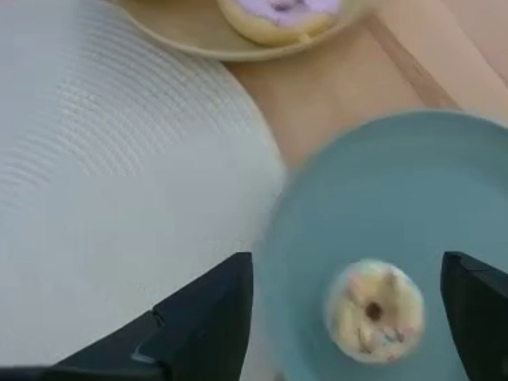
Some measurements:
Q: With the gripper fingers opening to 2 cm, is the cream mini donut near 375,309 too wide to fit between them? True or false?
A: True.
Q: If someone slid the teal plate near 430,183 over to the cream mini donut, would it travel up or down in the frame?
A: down
Q: Say right or left: which way should the teal plate near 430,183 move to be centred horizontally in this photo?
A: left
